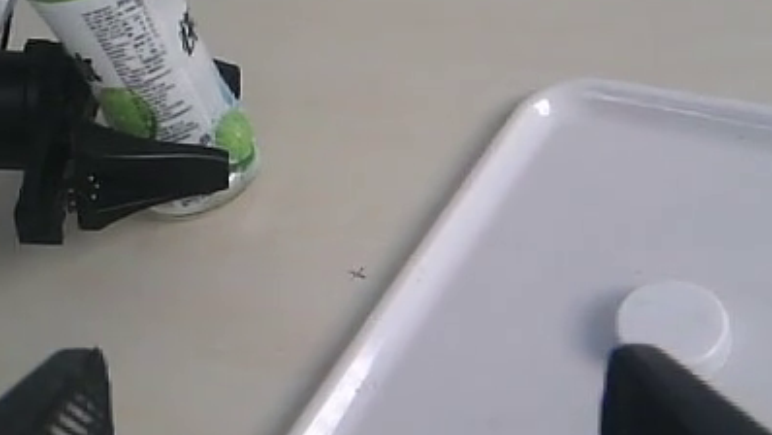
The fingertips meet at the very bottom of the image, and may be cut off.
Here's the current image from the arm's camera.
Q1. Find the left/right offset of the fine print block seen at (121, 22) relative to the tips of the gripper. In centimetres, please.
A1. Left 9.6 centimetres

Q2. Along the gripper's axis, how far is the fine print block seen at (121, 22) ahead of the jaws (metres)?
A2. 0.306 metres

